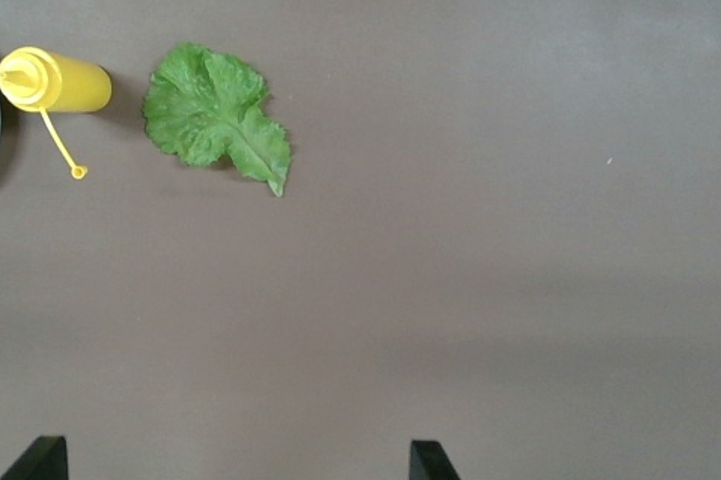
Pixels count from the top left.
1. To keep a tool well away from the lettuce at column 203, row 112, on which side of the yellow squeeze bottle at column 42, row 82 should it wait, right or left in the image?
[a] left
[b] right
[a] left
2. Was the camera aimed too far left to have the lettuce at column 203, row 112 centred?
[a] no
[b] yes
[a] no
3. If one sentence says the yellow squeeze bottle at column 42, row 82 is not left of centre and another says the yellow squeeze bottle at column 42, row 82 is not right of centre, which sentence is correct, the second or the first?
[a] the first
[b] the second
[b] the second
